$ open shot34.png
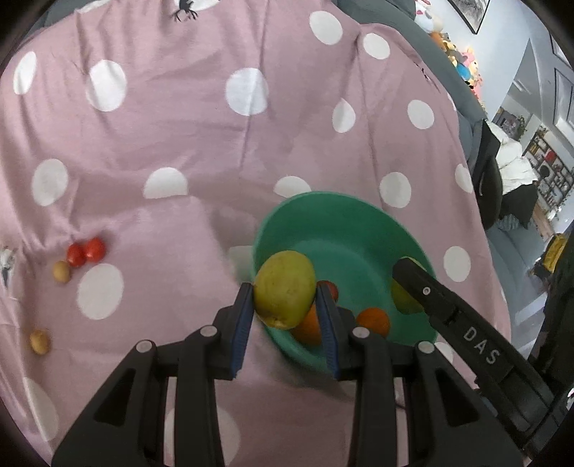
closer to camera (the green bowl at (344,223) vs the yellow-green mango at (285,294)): the yellow-green mango
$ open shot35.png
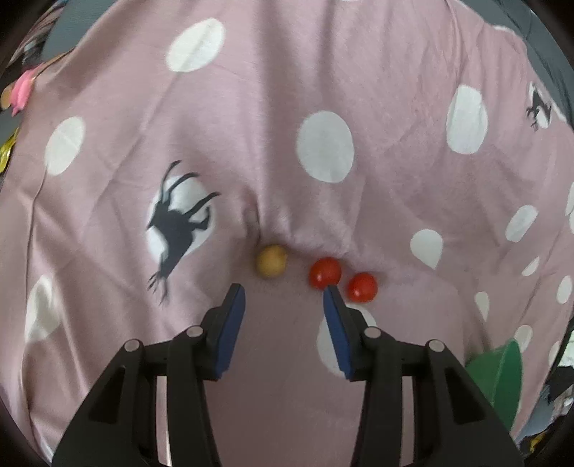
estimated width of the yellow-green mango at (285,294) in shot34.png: 33 millimeters
